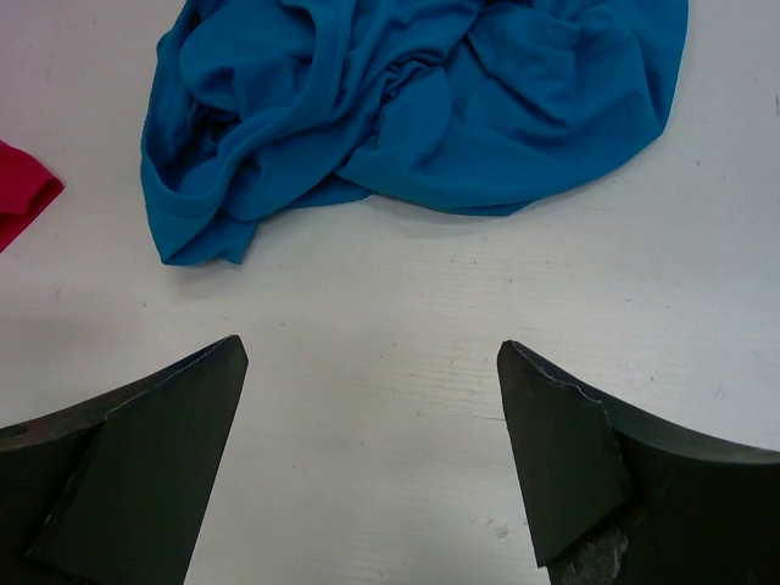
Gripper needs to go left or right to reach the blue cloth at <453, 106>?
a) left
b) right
b
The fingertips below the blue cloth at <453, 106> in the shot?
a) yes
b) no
a
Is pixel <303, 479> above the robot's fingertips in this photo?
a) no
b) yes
a
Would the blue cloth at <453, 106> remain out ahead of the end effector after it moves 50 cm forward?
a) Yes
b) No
b
